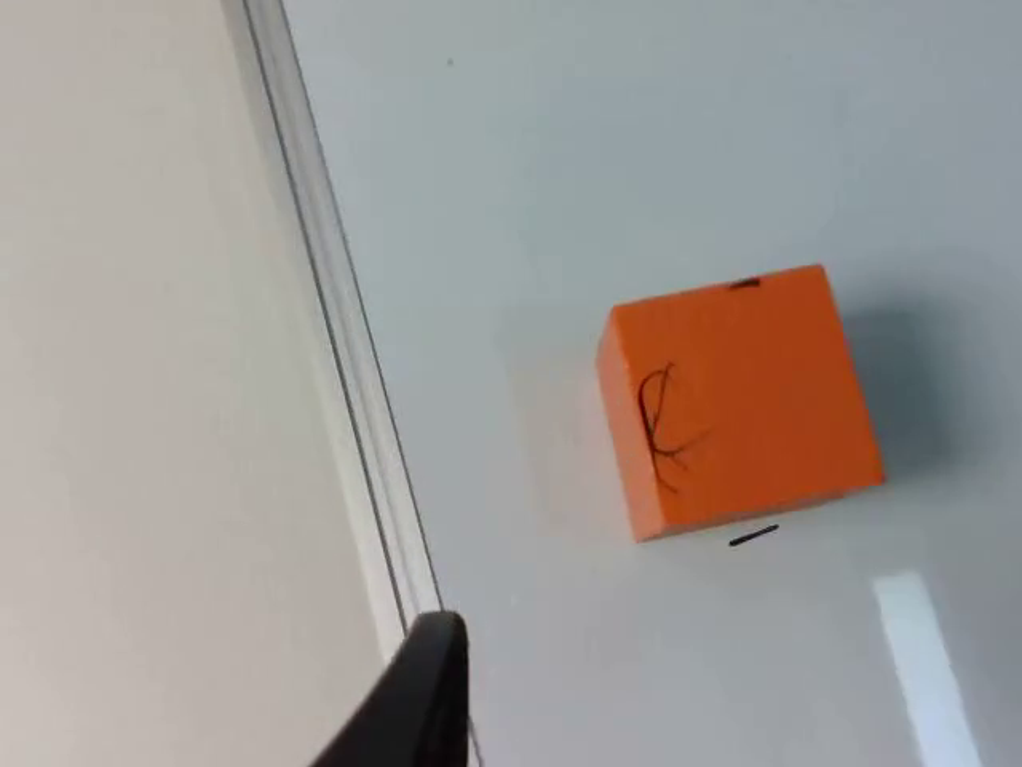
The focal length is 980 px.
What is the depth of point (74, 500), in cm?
26.2
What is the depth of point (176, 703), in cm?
25.0
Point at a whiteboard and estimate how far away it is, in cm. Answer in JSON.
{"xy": [545, 163], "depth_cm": 28.8}
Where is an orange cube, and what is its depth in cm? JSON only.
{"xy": [740, 419], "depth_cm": 21.5}
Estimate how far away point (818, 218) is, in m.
0.287
